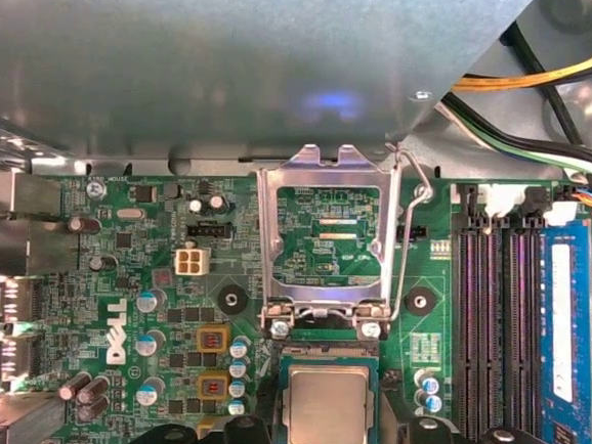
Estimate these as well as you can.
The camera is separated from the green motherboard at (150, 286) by 16.2 cm.
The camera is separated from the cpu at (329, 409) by 14.8 cm.
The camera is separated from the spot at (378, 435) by 14.9 cm.
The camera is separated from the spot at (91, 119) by 12.2 cm.
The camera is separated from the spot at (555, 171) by 16.3 cm.
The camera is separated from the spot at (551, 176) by 16.3 cm.
